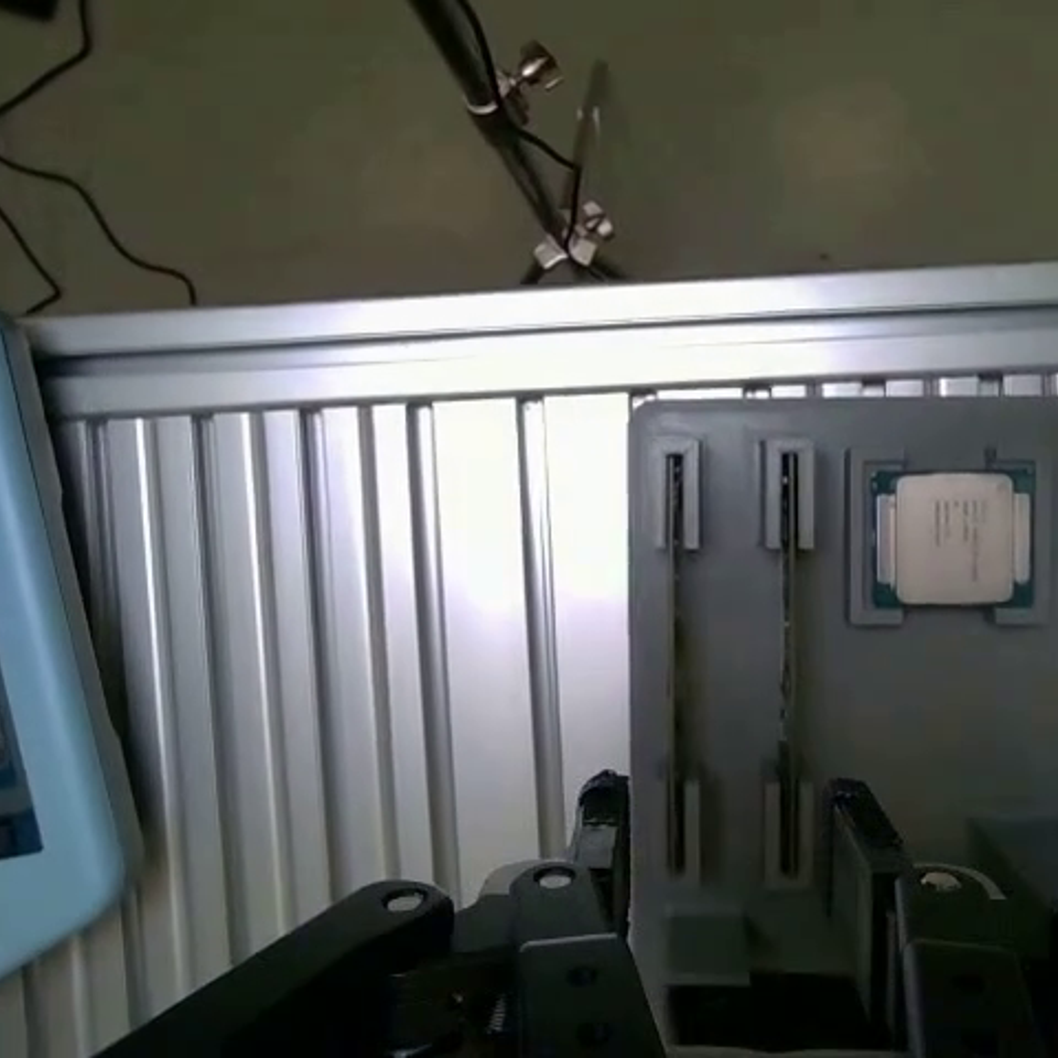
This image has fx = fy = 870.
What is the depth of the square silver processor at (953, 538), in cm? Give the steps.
True size ≈ 4.9 cm
Endpoints: (876, 538), (1030, 538)
Size in the image = 1030 − 876 = 154 px
Depth = focal length × true size / size in the image = 870 × 4.9 / 154 = 27.7 cm
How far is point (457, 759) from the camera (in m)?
0.309
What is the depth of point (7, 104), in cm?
118.9
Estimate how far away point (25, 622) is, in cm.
27.4
